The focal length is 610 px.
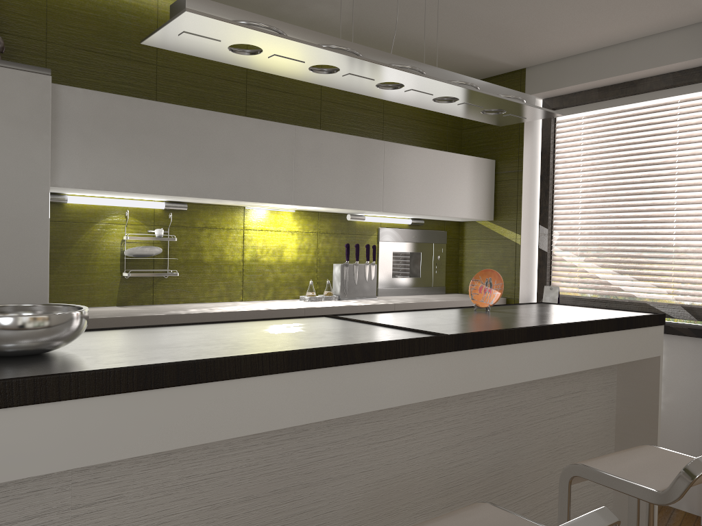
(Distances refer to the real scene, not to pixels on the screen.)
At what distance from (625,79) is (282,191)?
7.30 ft

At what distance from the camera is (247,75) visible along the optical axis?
137 inches

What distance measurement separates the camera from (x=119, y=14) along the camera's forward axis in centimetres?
302

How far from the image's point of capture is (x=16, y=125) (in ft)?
7.67

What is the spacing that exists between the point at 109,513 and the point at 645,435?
2.42 metres

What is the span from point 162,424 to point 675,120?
3439 millimetres

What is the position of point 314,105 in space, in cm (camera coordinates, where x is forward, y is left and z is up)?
(376, 23, 98)

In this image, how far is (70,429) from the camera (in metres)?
1.22

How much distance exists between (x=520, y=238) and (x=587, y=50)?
126cm

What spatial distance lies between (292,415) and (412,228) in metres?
2.89

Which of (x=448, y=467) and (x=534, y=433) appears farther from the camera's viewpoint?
(x=534, y=433)

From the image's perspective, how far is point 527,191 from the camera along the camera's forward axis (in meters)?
4.22

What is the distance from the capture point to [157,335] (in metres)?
1.79

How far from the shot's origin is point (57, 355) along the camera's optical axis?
1429 millimetres

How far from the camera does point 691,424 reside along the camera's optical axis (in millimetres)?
3319

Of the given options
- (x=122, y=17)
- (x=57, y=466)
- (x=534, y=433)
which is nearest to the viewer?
(x=57, y=466)

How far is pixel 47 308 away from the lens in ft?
5.24

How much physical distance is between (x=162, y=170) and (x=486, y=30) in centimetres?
198

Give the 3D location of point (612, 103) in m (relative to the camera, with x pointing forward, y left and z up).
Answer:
(3.86, -1.66, 1.01)

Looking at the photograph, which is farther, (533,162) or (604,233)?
(533,162)

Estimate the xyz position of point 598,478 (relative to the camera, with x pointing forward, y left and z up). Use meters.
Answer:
(1.84, -0.75, -0.65)

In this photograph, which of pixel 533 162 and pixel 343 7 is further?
pixel 533 162

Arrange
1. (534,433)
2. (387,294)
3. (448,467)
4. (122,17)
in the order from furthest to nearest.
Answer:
(387,294) → (122,17) → (534,433) → (448,467)
